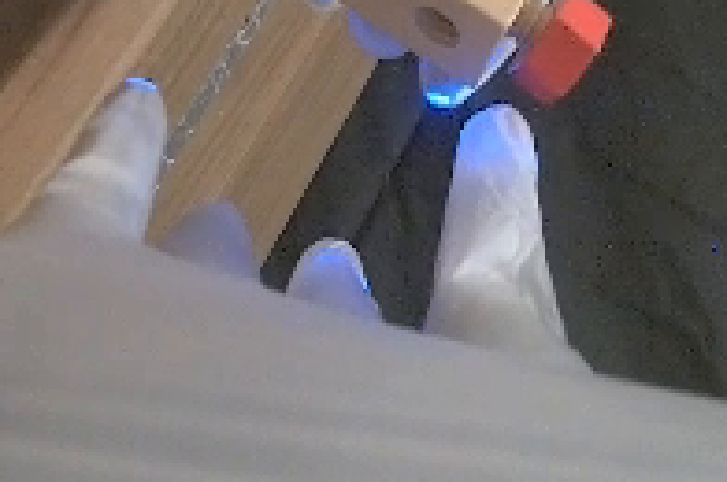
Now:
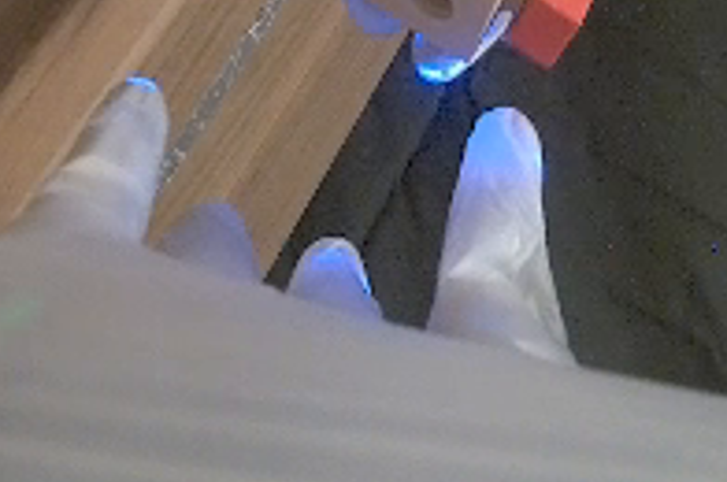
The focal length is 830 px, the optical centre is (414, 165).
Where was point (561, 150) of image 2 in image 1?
[554, 146]
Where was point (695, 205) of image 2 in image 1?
[682, 199]
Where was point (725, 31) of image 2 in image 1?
[711, 25]
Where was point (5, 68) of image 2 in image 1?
out of view
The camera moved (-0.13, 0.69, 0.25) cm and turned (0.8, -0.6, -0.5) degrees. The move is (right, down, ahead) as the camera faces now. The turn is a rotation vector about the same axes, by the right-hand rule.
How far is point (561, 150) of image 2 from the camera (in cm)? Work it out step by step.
In image 1: (554, 146)
Lens distortion: small
With the camera's turn undone = (554, 146) rotated by (-0.8, 0.6, 0.5) degrees = (563, 159)
Parallax in y = 159 - 150 = 9 px, too small to triangulate
Depth ≈ 68.1 cm
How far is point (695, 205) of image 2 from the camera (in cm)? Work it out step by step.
In image 1: (682, 199)
Lens distortion: small
With the camera's turn undone = (682, 199) rotated by (-0.8, 0.6, 0.5) degrees = (691, 213)
Parallax in y = 213 - 205 = 8 px, too small to triangulate
Depth ≈ 67.3 cm
